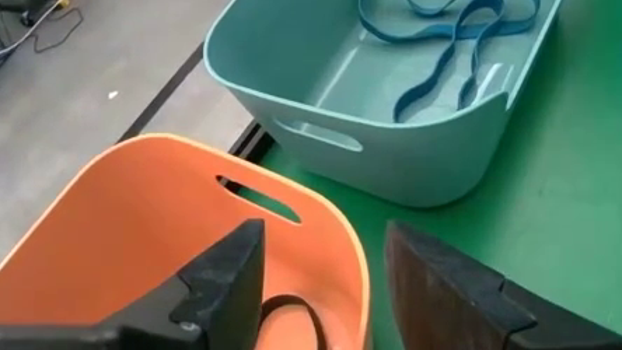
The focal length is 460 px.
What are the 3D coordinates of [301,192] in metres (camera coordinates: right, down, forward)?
(-0.004, 0.008, 0.206)

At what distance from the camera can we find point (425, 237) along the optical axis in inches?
3.67

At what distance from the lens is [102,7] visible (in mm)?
2314

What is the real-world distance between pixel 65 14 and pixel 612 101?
2.75 metres

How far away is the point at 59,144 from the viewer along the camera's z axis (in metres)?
1.80

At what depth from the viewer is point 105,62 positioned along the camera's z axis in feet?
6.66

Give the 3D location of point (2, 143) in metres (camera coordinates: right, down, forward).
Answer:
(-1.381, -0.140, 1.931)

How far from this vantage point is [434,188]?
0.28m

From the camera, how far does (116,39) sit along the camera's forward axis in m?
2.11

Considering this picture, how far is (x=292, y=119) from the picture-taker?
25.5cm

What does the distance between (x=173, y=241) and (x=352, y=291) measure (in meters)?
0.13

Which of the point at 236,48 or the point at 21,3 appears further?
the point at 21,3

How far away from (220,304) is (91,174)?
225mm

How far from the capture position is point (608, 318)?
9.95 inches

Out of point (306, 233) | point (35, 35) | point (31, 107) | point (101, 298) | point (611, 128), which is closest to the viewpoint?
point (306, 233)

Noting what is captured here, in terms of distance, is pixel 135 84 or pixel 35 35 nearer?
pixel 135 84

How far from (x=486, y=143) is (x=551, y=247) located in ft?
0.25
